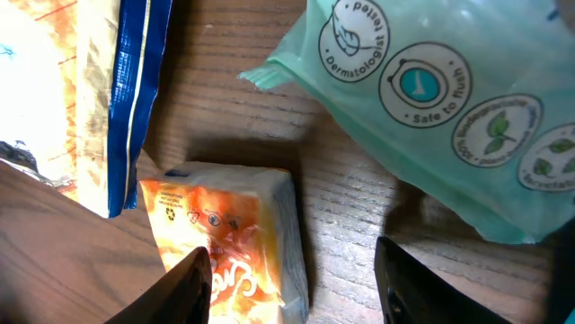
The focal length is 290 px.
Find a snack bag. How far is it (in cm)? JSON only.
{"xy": [220, 207], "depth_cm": 8.9}
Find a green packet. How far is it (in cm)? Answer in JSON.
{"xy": [440, 76], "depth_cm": 4.7}
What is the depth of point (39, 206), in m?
0.192
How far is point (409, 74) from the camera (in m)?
0.049
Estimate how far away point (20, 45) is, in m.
0.071
